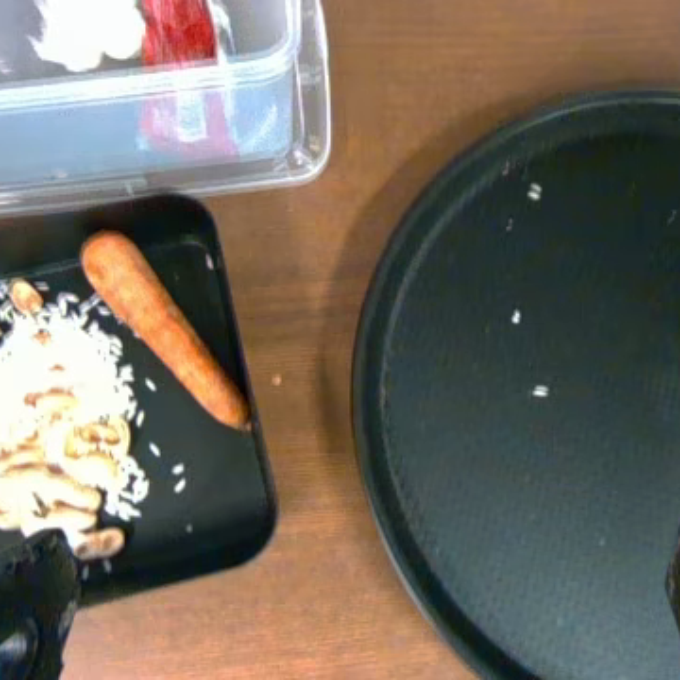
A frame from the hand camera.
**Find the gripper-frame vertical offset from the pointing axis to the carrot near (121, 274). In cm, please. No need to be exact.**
It's 3 centimetres down.

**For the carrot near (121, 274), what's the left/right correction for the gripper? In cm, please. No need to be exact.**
13 centimetres to the left, more or less.

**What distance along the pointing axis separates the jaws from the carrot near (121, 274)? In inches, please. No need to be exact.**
The carrot near (121, 274) is 9 inches ahead.

